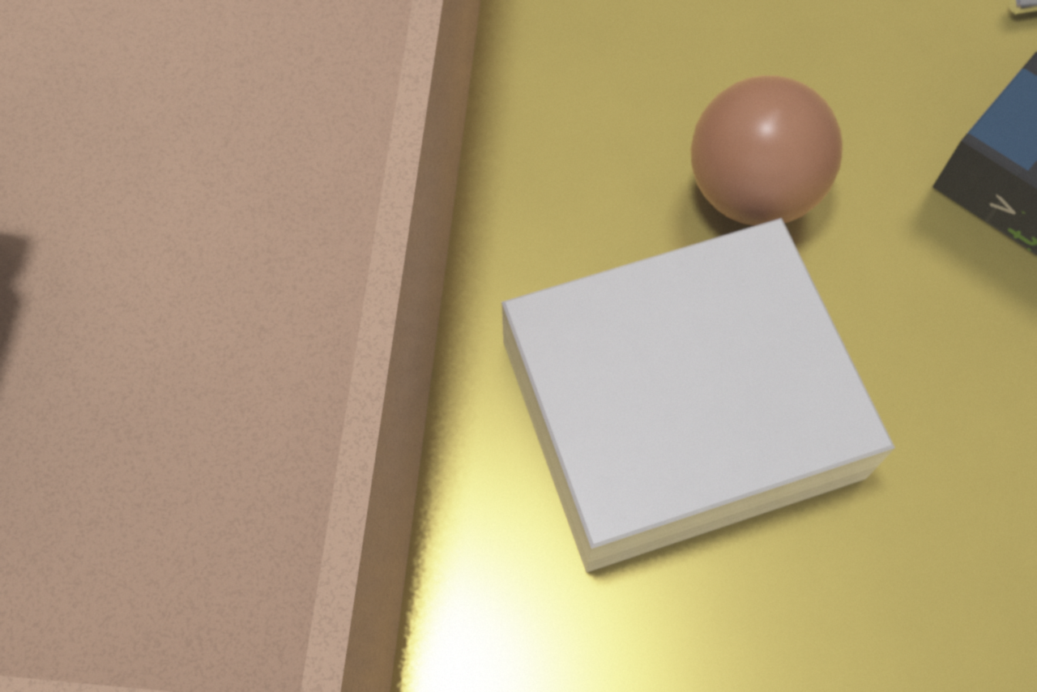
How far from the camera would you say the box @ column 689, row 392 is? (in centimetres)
28.7cm
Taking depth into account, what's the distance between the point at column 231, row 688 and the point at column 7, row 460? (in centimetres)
9.0cm
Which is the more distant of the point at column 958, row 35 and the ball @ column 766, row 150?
The point at column 958, row 35
